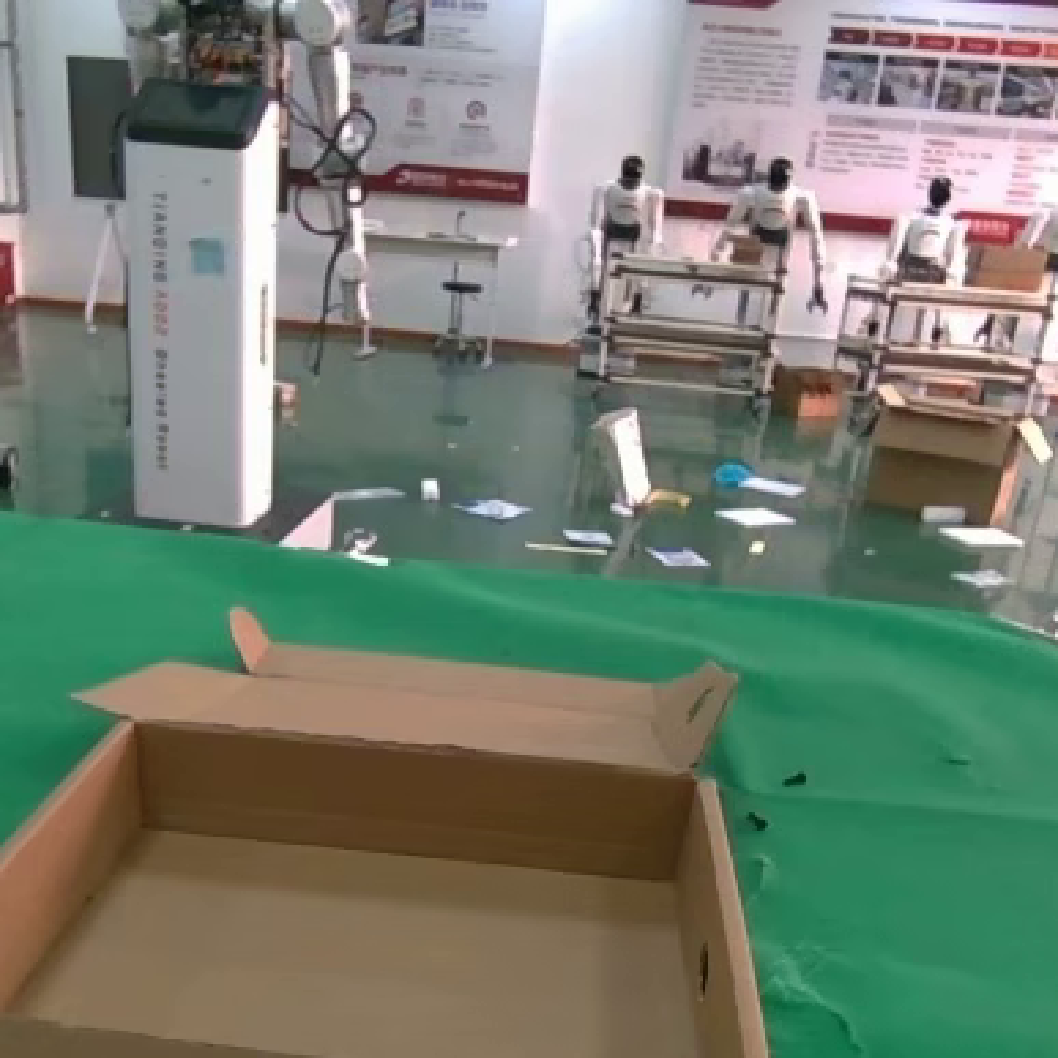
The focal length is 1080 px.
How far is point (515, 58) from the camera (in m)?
6.490
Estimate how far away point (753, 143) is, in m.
6.410
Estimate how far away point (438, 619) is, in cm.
72.2
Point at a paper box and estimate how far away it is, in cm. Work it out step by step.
Pixel: (996, 266)
Edges: (969, 269), (1045, 269)
Apparent size = 1045 − 969 = 76 px
Real size ≈ 41.8 cm
Depth = focal length × real size ÷ apparent size = 1080 × 41.8 ÷ 76 = 594.0 cm
